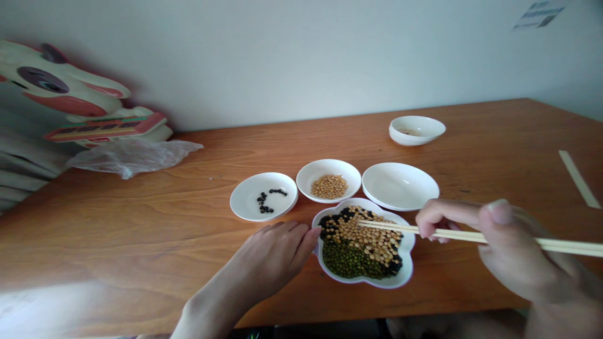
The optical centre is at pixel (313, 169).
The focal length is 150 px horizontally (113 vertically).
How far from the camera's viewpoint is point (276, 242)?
182mm

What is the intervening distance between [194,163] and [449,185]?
625mm

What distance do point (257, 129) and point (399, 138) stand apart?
44.4 centimetres

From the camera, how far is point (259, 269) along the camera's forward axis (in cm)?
15.7

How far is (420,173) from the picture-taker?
25.2cm

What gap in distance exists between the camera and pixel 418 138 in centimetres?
36.1

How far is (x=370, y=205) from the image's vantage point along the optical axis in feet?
0.813

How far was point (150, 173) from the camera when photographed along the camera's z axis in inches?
15.64

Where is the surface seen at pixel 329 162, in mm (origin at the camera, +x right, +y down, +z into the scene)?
(33, -20, 296)

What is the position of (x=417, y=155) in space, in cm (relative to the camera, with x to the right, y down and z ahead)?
(25.6, -4.9, 35.9)

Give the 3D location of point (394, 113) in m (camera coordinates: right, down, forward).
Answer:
(0.289, -0.266, 0.519)

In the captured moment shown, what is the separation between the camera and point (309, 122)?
51.9 centimetres

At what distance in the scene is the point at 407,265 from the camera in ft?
0.613

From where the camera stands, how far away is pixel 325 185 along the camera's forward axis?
30.6 centimetres
